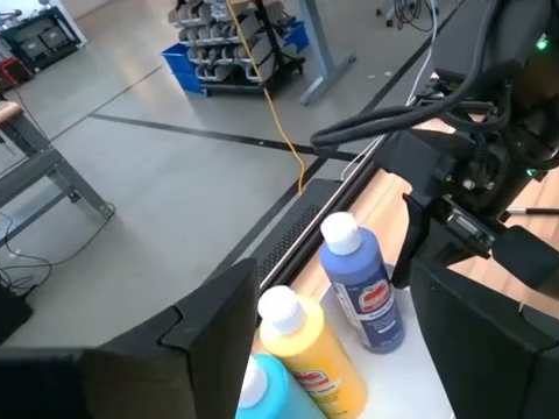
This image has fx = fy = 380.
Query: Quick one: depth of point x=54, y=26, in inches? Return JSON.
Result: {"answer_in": 225.4}
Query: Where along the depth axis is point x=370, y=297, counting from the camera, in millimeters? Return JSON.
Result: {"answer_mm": 305}
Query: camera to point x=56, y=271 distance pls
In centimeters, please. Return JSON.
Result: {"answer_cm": 234.3}
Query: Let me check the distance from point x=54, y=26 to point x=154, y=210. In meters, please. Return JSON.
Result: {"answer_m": 4.926}
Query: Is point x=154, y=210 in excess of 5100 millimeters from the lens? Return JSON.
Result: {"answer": false}
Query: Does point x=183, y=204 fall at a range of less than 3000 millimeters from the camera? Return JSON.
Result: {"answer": true}
